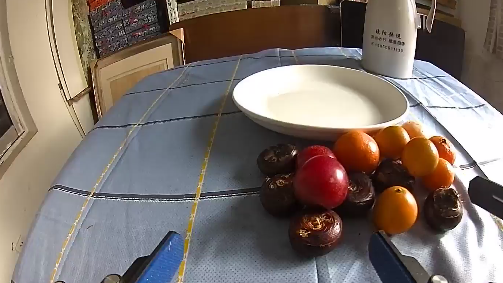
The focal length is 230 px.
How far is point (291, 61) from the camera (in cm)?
54.2
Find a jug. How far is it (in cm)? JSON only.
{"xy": [393, 20], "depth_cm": 36.9}
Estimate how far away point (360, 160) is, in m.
0.192
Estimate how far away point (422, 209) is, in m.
0.177
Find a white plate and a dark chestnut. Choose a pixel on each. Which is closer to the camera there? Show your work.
White plate: at (320, 102), depth ≈ 33.3 cm
Dark chestnut: at (316, 229), depth ≈ 15.4 cm
Depths: 15.4 < 33.3
Closer: dark chestnut
